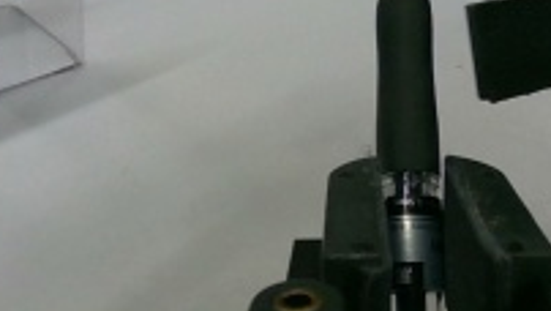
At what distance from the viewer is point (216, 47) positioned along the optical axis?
0.313 meters

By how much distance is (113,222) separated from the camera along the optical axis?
21.9 centimetres

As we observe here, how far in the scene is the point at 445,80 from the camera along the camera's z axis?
1.079ft

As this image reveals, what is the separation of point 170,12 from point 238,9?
1.53 inches

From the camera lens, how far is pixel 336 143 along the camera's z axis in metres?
0.273

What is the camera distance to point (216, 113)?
0.273m

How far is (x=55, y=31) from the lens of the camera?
0.260 metres

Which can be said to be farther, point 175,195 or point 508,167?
point 508,167

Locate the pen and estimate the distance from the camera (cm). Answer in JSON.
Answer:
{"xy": [407, 72], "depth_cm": 9.7}

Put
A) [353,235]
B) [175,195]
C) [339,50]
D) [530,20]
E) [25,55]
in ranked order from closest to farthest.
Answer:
[353,235], [530,20], [175,195], [25,55], [339,50]

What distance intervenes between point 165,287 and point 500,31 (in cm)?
13.4

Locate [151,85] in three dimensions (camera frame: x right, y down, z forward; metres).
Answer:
(-0.055, -0.032, 0.280)

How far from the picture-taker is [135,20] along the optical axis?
317mm

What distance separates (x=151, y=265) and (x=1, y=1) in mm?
113

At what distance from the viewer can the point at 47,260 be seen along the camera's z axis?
204 mm

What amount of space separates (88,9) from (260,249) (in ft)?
0.560

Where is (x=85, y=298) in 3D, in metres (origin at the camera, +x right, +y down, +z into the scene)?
(-0.059, 0.045, 0.195)

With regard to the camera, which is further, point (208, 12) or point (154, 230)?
point (208, 12)
